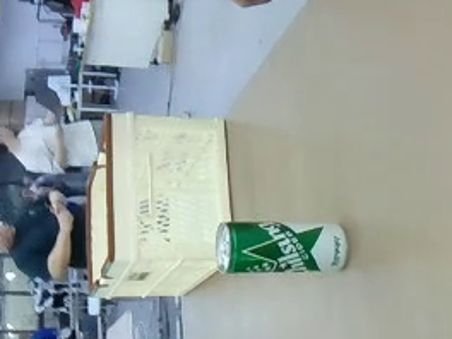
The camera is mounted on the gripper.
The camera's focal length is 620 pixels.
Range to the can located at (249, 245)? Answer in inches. 24.0 in
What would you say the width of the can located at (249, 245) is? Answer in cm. 4.9 cm
